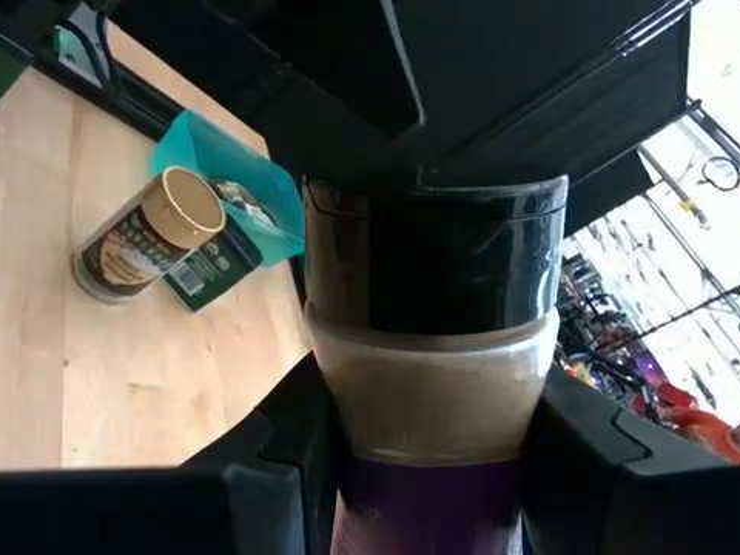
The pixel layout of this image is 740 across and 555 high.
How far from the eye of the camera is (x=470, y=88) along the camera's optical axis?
1398 mm

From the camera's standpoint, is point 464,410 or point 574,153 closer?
point 464,410

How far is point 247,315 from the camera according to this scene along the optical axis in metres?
0.538

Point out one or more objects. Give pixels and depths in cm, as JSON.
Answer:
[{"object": "jar", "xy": [432, 347], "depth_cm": 7.3}]

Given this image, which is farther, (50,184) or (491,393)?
(50,184)

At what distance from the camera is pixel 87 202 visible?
0.428 m

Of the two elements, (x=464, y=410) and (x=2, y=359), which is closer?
(x=464, y=410)

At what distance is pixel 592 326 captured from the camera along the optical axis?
3.814m

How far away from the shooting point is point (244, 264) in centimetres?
44.1

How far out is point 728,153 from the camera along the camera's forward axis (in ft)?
11.227

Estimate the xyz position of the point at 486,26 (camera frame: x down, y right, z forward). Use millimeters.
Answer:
(-652, 302, 1291)

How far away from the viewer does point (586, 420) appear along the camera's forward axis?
7.1 cm

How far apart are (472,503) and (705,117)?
4319mm

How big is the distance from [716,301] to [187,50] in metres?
3.567

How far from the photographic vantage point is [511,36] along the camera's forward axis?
1.319 metres

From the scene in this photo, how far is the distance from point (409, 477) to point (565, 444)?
0.082 ft

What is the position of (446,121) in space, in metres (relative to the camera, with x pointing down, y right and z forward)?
(-0.458, 0.223, 1.458)

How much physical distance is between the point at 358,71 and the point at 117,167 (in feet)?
1.383
